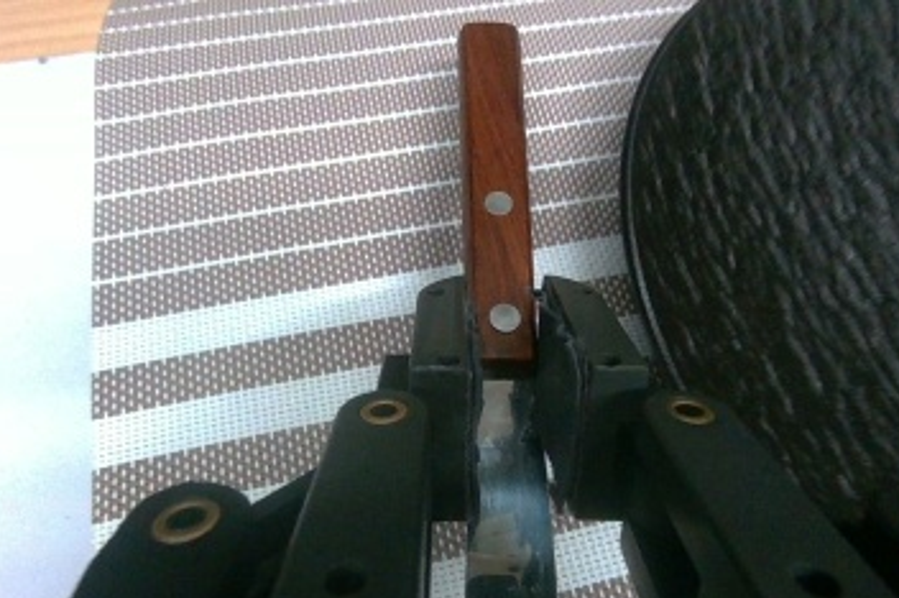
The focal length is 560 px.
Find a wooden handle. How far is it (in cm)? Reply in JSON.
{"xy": [491, 80], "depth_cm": 11.9}
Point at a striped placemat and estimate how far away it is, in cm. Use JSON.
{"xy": [277, 108], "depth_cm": 16.0}
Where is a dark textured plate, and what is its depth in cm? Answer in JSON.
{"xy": [808, 182], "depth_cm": 14.3}
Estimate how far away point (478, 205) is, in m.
0.102
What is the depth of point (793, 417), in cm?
11.7
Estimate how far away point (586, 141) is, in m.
0.160
